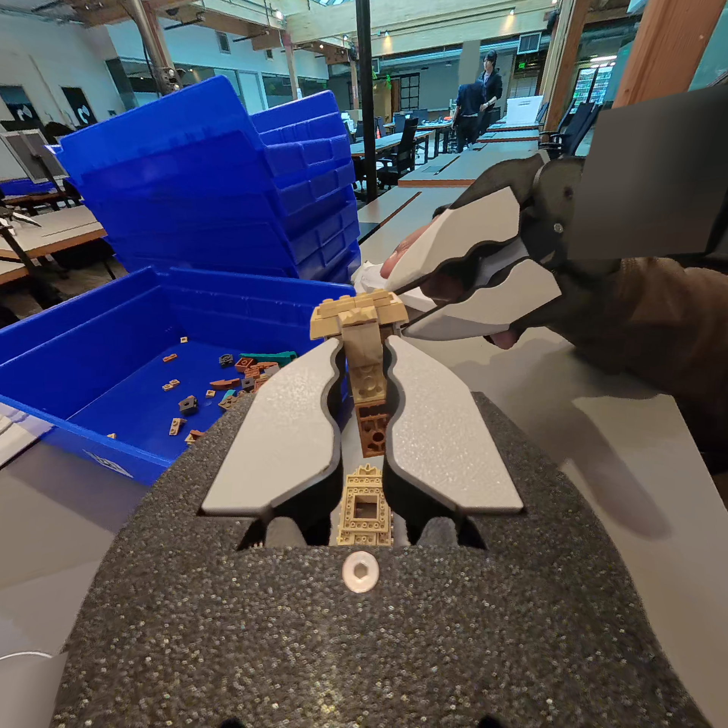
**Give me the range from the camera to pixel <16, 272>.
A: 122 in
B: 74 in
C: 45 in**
C

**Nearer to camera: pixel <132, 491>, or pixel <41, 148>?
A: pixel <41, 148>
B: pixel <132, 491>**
B

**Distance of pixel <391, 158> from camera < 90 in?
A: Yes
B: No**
B

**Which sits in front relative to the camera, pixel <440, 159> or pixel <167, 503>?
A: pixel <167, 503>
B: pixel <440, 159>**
A

